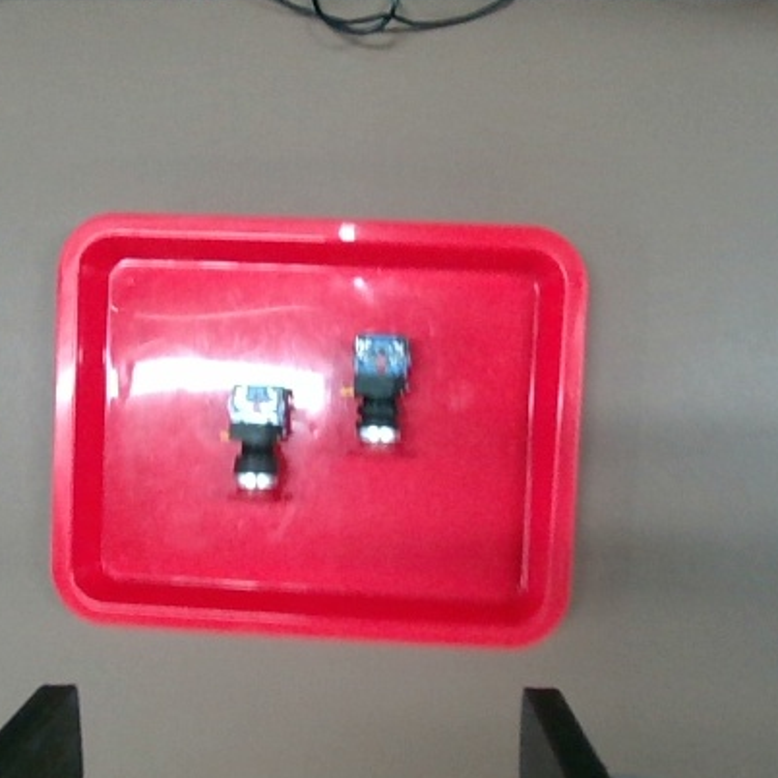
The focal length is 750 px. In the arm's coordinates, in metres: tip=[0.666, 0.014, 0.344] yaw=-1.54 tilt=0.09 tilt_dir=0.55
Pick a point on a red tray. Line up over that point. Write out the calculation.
Red tray: pixel (434, 538)
Spot straight below the gripper: (357, 537)
Error right in the image ≈ 0.052 m
Error up in the image ≈ -0.002 m
Image right, in the arm's axes = (cos(yaw), sin(yaw)) = (cos(-1.54), sin(-1.54)) = (0.031, -1.000)
Image up, in the arm's axes = (-sin(yaw), cos(yaw)) = (1.000, 0.031)
Move = error right × image right + error up × image up = 0.052 × (0.031, -1.000) + (-0.002) × (1.000, 0.031) = (0.000, -0.052) m
Goal = tip + move = (0.666, 0.014) + (0.000, -0.052) = (0.666, -0.038) m
Length of the move = √(0.000² + (-0.052)²) = 0.052 m
Lined up already (within 0.02 m)? 0.052 ≥ 0.02, so no
